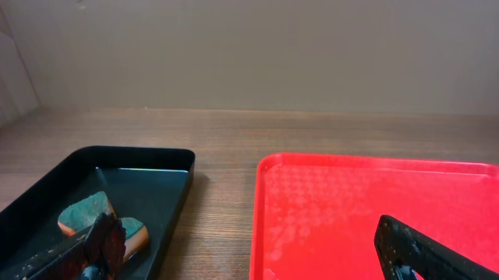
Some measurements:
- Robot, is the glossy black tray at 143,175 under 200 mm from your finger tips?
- no
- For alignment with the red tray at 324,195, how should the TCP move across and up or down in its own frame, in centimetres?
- 10.6 cm right, 15.3 cm down
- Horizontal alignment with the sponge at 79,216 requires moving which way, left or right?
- left
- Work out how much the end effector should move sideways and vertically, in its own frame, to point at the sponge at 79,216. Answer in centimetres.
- 18.6 cm left, 12.3 cm down
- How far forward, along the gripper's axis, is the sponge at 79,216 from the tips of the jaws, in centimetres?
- about 13.8 cm
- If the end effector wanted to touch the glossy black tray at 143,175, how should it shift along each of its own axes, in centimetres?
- 16.3 cm left, 14.6 cm down, 25.3 cm forward
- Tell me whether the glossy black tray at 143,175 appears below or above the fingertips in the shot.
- above
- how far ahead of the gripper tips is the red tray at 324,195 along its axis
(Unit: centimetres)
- about 21.5 cm
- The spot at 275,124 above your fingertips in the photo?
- yes
